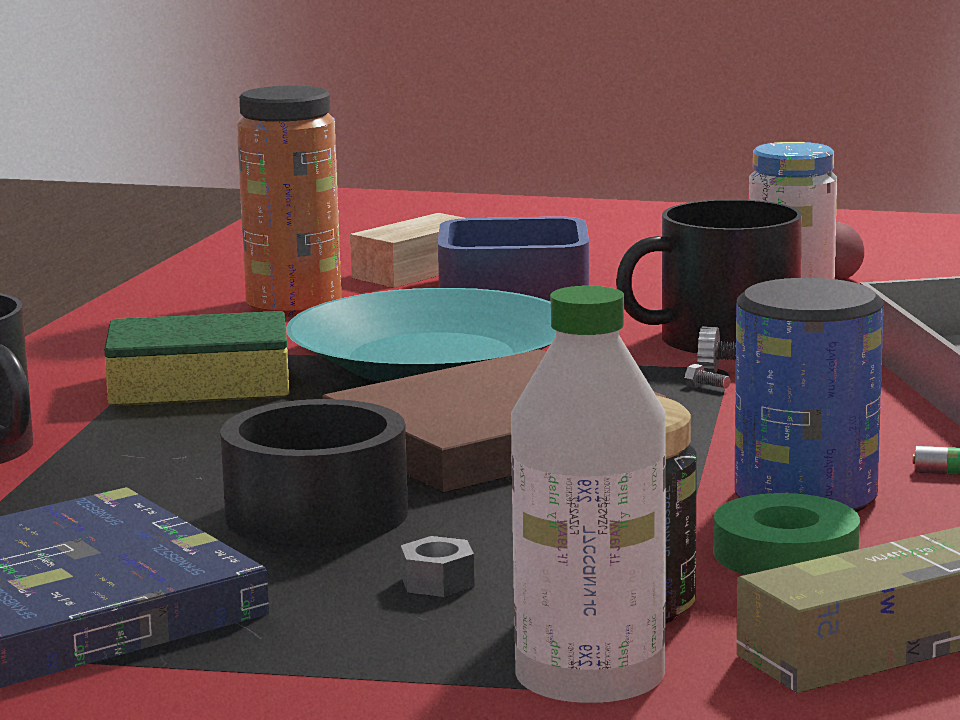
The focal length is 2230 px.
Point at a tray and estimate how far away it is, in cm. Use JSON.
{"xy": [514, 262], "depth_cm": 153.3}
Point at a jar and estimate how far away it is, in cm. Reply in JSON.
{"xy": [288, 198], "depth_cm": 150.7}
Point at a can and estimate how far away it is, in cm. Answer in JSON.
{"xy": [808, 390], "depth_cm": 110.8}
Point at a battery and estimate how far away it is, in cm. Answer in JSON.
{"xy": [936, 460], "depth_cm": 118.7}
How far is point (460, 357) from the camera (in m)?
1.413
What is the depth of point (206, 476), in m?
1.214
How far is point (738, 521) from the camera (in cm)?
107.6
